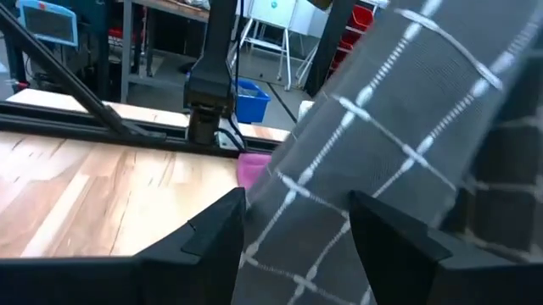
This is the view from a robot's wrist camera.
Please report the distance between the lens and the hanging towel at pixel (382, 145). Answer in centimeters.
I'd say 10 cm.

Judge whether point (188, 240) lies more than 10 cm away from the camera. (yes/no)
no

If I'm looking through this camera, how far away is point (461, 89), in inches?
About 4 in from the camera.

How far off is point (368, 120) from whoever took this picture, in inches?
Looks like 4 in.

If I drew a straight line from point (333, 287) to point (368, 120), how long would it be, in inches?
The distance is about 3 in.

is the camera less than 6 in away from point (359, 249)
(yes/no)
yes

